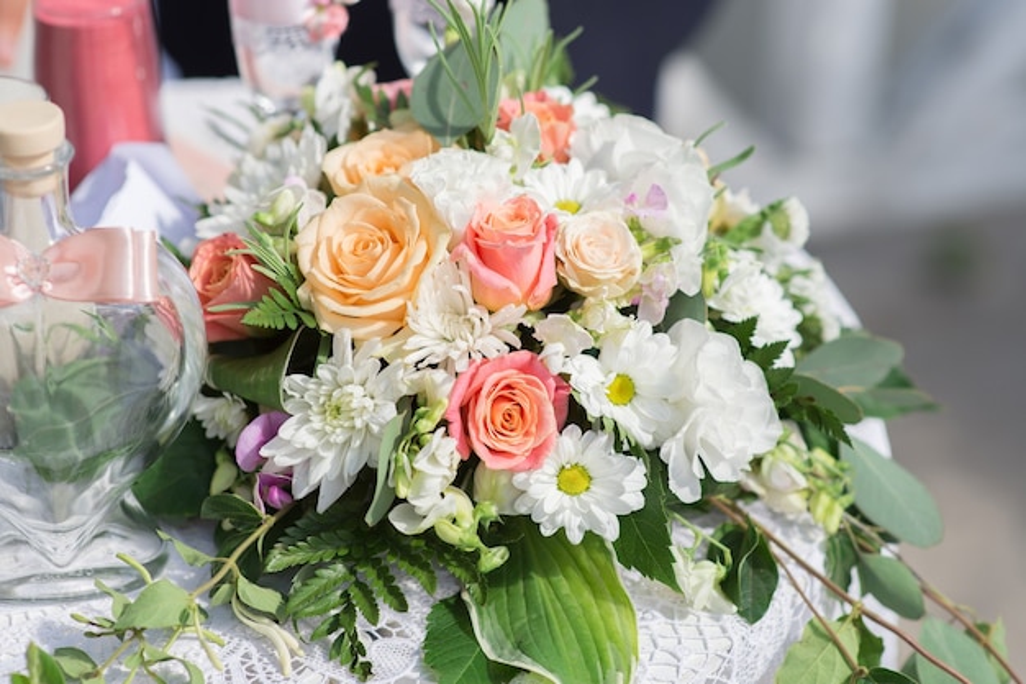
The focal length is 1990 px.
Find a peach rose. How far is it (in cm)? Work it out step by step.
Position in the image: (369, 256)
Edge pixels: (322, 328), (415, 186)
Size in the image = √((415 − 322)² + (328 − 186)²) = 170 px
True size ≈ 7.7 cm
Distance = focal length × true size / size in the image = 1990 × 7.7 / 170 = 90.1 cm
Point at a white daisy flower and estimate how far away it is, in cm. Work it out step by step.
Position in the image: (335, 420)
Edge pixels: (295, 496), (376, 345)
Size in the image = √((376 − 295)² + (496 − 345)²) = 171 px
True size ≈ 7.6 cm
Distance = focal length × true size / size in the image = 1990 × 7.6 / 171 = 88.4 cm
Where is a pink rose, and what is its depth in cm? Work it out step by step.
Position in the image: (507, 410)
Edge pixels: (454, 438), (566, 383)
Size in the image = √((566 − 454)² + (438 − 383)²) = 125 px
True size ≈ 5.5 cm
Distance = focal length × true size / size in the image = 1990 × 5.5 / 125 = 87.6 cm
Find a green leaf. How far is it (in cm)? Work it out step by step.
Position in the image: (649, 532)
Edge pixels: (649, 458), (649, 578)
Size in the image = 578 − 458 = 120 px
True size ≈ 5.4 cm
Distance = focal length × true size / size in the image = 1990 × 5.4 / 120 = 89.5 cm
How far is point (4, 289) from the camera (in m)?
0.847
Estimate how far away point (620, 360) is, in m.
0.892
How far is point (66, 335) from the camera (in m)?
0.854
